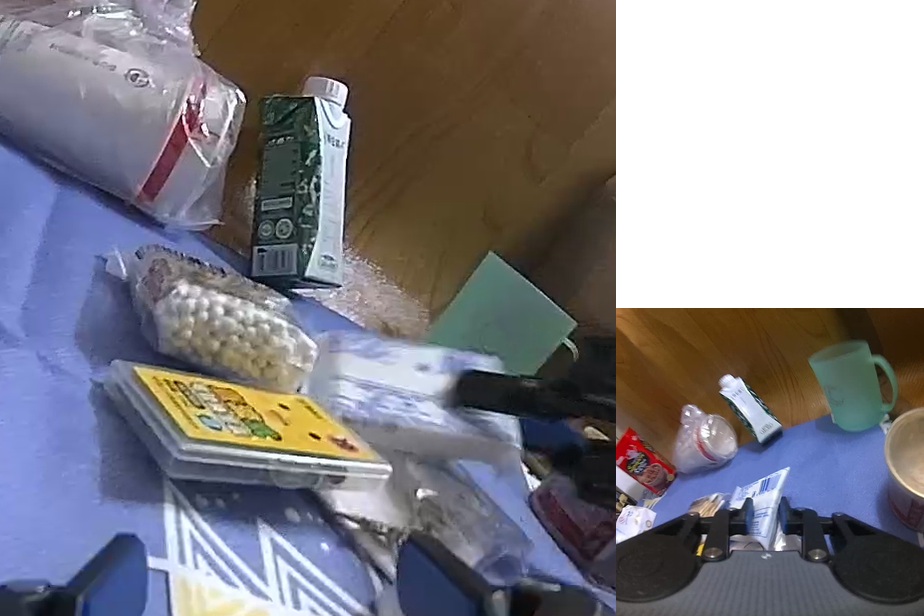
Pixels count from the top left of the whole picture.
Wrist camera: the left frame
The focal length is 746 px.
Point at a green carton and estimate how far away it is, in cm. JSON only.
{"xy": [301, 181], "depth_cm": 44.1}
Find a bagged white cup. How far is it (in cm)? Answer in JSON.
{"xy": [107, 102], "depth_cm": 36.0}
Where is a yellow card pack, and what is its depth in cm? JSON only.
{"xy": [246, 431], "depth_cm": 23.7}
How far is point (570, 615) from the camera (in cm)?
9.1
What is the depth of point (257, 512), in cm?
23.8
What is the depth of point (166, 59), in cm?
38.3
